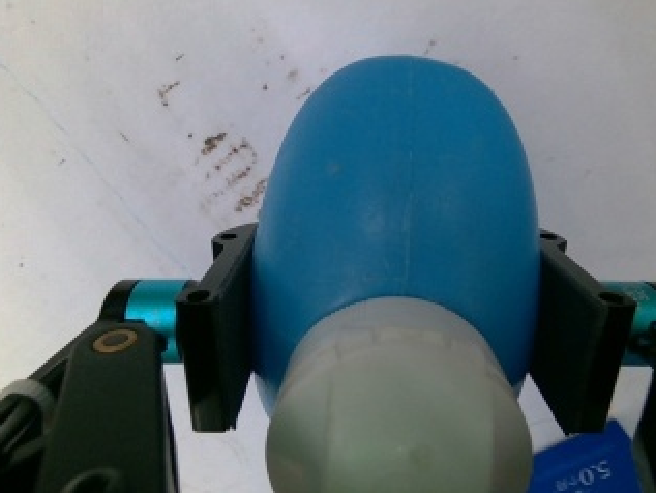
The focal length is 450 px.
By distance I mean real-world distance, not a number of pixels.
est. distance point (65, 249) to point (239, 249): 21 cm
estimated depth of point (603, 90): 21 cm
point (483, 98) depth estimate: 9 cm
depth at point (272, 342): 9 cm
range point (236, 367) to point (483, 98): 7 cm
